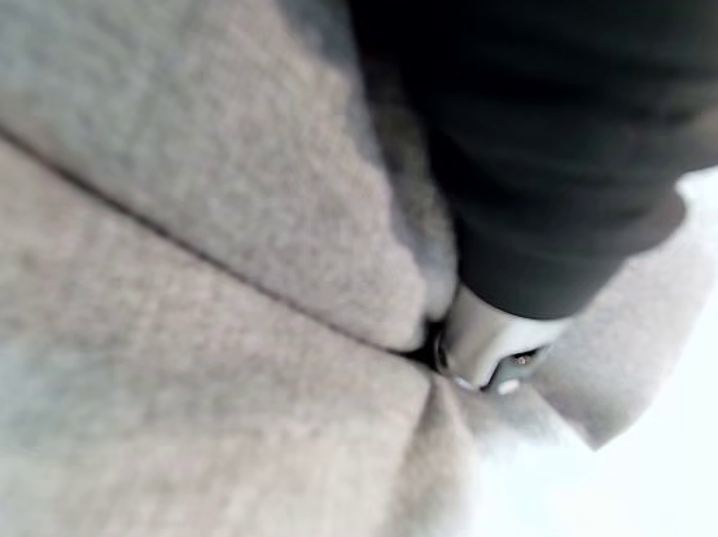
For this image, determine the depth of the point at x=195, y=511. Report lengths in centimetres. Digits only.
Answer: 4.7
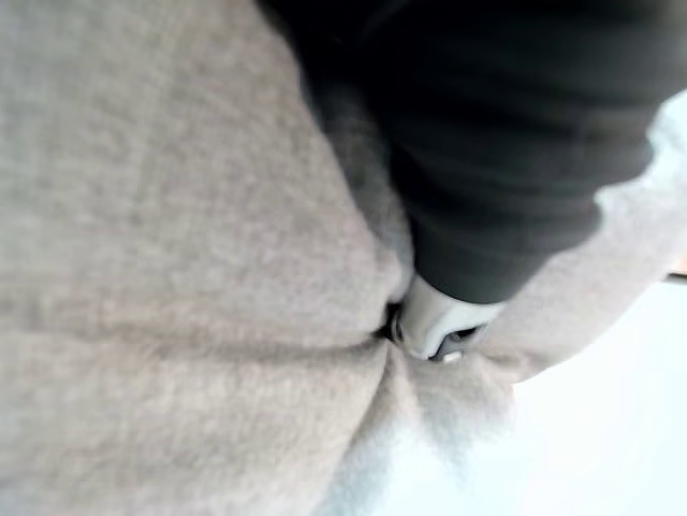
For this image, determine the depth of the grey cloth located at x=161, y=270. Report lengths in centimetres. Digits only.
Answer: 4.0
